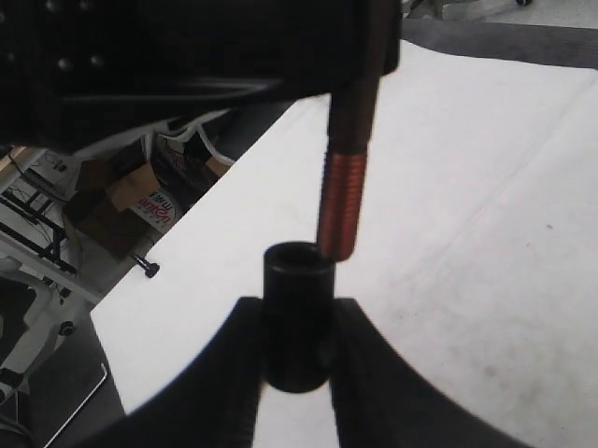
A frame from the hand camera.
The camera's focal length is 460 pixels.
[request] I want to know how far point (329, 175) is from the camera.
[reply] 0.098 m from the camera.
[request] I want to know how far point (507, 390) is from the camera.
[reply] 0.327 m from the camera.
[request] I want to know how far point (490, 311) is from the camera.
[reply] 0.367 m from the camera.
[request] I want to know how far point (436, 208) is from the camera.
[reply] 0.458 m from the camera.
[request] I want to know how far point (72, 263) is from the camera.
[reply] 2.430 m from the camera.
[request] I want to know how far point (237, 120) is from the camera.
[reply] 1.579 m from the camera.
